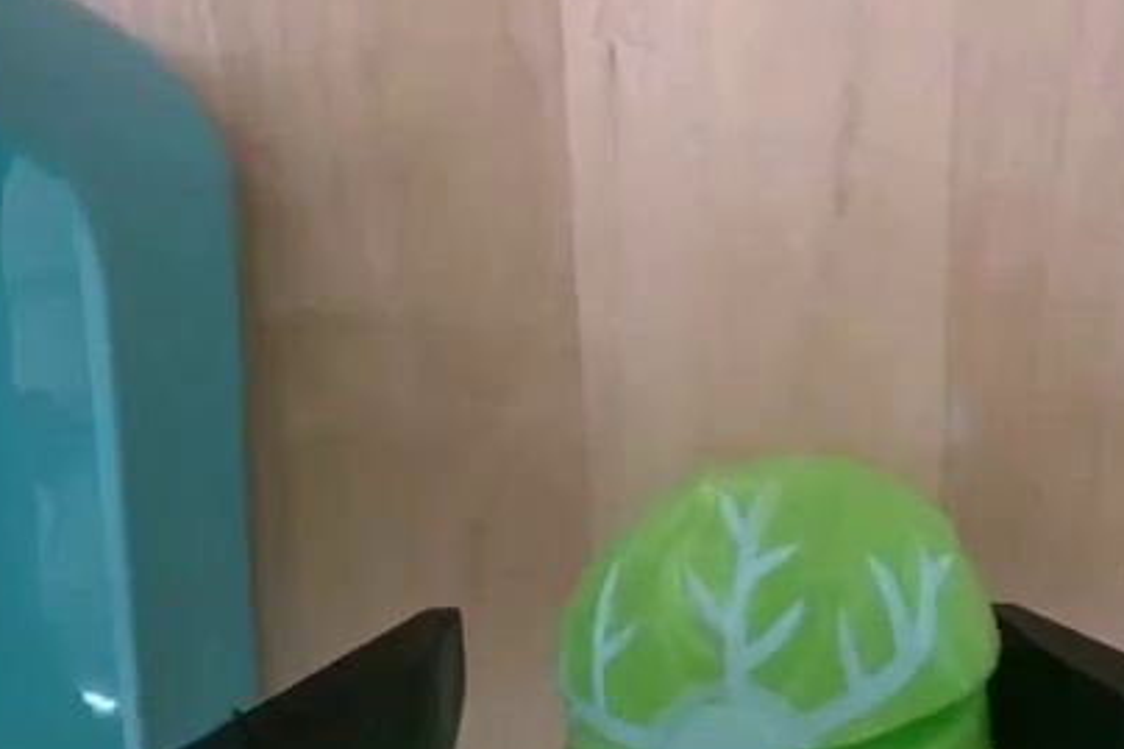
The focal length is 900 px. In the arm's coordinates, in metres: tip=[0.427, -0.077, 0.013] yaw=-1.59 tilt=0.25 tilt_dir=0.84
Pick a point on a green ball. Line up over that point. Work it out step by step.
Green ball: pixel (777, 661)
Where the gripper would land: (717, 641)
Error right in the image ≈ 0.008 m
Error up in the image ≈ 0.007 m, after correcting for the viewing angle (in raw pixels, the point is below the landing spot)
Image right, in the arm's axes = (cos(yaw), sin(yaw)) = (cos(-1.59), sin(-1.59)) = (-0.019, -1.000)
Image up, in the arm's axes = (-sin(yaw), cos(yaw)) = (1.000, -0.019)
Move = error right × image right + error up × image up = 0.008 × (-0.019, -1.000) + 0.007 × (1.000, -0.019) = (0.007, -0.008) m
Target = tip + move = (0.427, -0.077) + (0.007, -0.008) = (0.434, -0.085) m
Distance to move = √(0.007² + (-0.008)²) = 0.011 m
Already lined up (within 0.02 m)? 0.011 < 0.02, so yes
